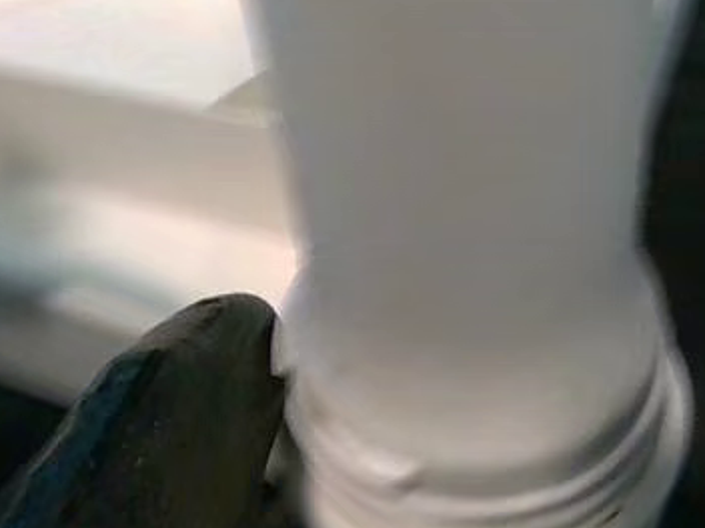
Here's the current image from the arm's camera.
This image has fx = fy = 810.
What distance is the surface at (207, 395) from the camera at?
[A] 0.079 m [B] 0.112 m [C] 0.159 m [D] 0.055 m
[A] 0.079 m
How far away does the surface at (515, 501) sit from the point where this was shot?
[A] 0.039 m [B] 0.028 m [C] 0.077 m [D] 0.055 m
[C] 0.077 m
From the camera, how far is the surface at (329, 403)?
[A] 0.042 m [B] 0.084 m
[B] 0.084 m
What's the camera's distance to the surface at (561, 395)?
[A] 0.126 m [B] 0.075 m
[B] 0.075 m
